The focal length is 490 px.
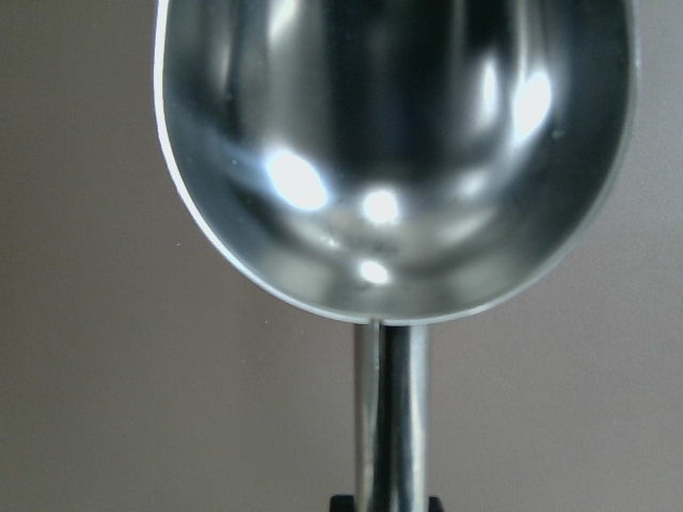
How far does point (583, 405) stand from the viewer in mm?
282

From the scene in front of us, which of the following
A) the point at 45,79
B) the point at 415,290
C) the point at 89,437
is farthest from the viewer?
the point at 89,437

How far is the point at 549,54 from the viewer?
13.7 centimetres

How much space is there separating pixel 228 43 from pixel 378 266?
72 millimetres

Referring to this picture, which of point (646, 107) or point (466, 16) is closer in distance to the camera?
point (466, 16)

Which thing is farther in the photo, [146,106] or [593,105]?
[146,106]

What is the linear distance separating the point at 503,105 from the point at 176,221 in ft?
0.589

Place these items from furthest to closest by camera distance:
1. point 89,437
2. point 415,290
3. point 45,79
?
1. point 89,437
2. point 45,79
3. point 415,290

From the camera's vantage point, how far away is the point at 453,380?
10.88 inches

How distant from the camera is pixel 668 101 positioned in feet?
0.871

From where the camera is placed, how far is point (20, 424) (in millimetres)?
267

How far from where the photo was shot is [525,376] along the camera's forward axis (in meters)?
0.278

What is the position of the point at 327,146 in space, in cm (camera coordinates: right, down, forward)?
(-0.5, -3.2, 14.5)

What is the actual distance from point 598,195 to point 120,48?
23.4 centimetres

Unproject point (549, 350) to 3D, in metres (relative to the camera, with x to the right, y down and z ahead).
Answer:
(0.116, 0.054, 0.277)

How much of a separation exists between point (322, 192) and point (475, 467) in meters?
0.214

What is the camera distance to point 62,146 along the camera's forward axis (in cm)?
25.3

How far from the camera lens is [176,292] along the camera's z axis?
26.3cm

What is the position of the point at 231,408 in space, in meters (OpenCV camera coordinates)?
(-0.062, 0.085, 0.272)

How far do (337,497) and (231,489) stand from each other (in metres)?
0.178

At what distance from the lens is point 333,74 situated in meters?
0.144

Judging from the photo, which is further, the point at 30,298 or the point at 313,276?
the point at 30,298

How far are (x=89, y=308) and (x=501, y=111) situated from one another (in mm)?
228
